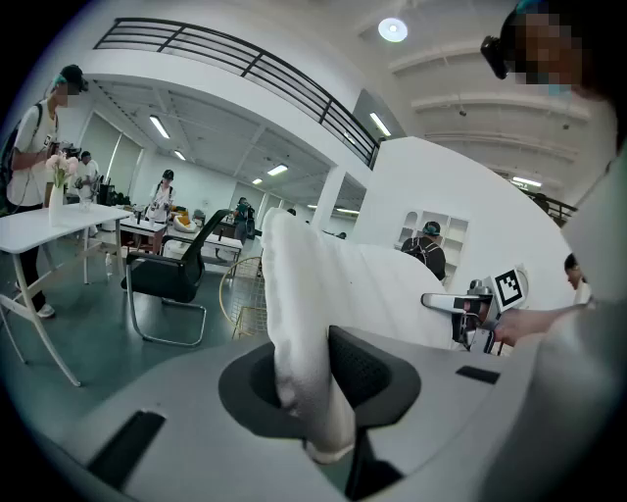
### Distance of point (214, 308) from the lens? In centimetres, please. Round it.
about 126 centimetres

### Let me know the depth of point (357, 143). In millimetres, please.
about 2777 millimetres

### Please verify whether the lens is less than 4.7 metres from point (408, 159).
yes

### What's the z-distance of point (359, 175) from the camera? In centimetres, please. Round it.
about 283 centimetres

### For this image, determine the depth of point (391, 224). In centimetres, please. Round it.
about 243 centimetres

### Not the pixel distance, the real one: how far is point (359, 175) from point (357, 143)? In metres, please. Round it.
about 0.81 metres

